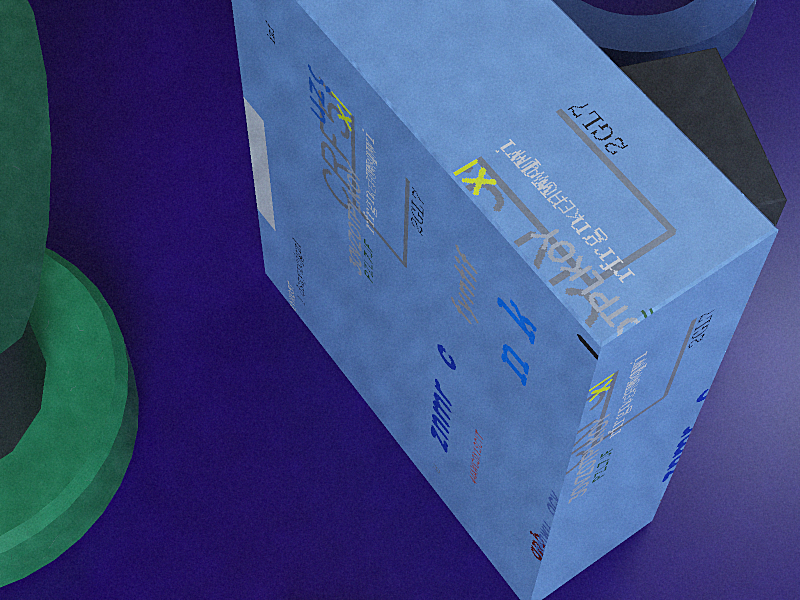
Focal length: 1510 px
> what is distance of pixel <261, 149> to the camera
Depth: 50.3 centimeters.
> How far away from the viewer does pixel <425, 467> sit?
Its depth is about 53.8 centimeters.
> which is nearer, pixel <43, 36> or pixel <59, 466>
Pixel <59, 466>, I think.
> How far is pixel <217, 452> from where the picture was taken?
Roughly 55.0 centimeters.
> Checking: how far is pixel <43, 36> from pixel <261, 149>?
My estimate is 18.6 centimeters.
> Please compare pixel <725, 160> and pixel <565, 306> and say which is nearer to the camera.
I'd say pixel <565, 306>.
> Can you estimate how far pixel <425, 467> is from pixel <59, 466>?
Around 12.7 centimeters.
